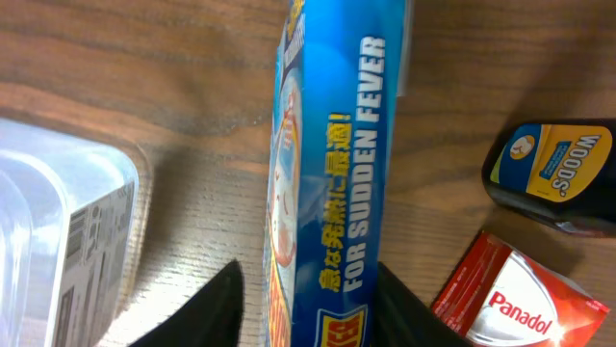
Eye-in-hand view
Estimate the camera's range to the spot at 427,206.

18.6 cm

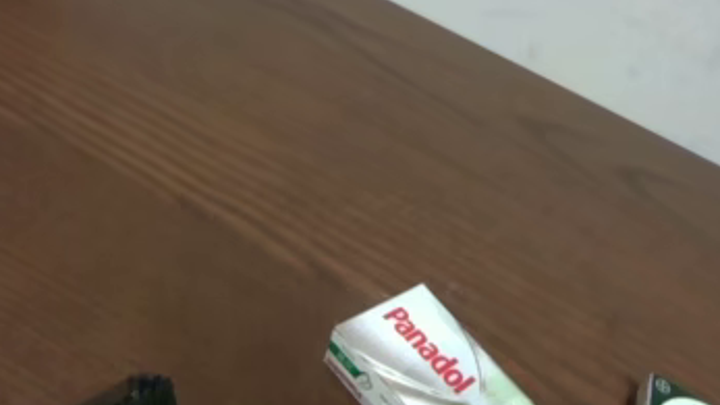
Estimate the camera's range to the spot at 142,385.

9.5 cm

